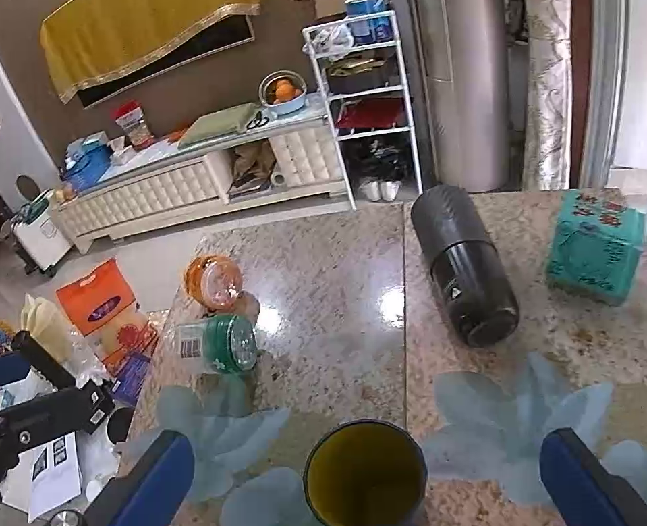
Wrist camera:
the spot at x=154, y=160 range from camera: 175.6 cm
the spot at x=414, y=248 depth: 45.7 cm
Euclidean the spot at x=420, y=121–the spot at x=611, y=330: 135.0 cm
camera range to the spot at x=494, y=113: 131.4 cm
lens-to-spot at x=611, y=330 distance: 31.2 cm
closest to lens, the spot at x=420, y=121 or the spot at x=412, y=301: The spot at x=412, y=301
